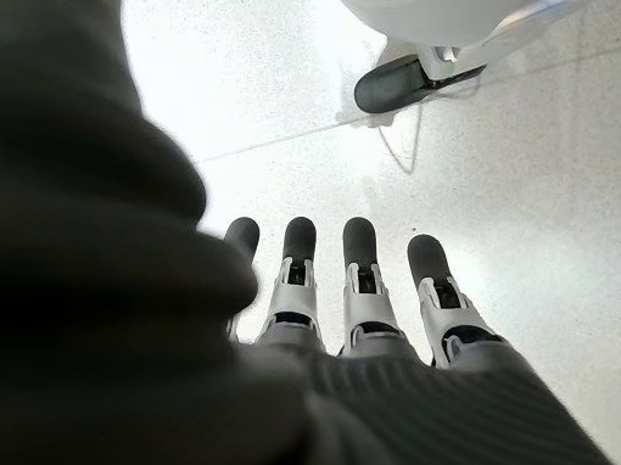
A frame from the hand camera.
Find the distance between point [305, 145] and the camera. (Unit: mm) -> 549
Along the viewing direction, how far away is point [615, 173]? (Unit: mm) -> 470
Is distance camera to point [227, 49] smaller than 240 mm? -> No
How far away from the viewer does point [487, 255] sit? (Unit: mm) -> 531
